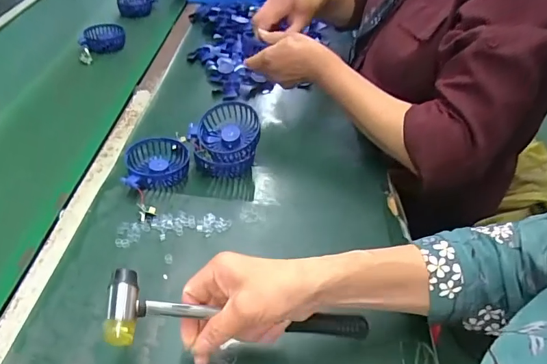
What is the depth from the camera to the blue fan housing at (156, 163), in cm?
59.4
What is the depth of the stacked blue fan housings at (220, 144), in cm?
61.0
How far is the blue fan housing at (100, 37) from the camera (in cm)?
92.8
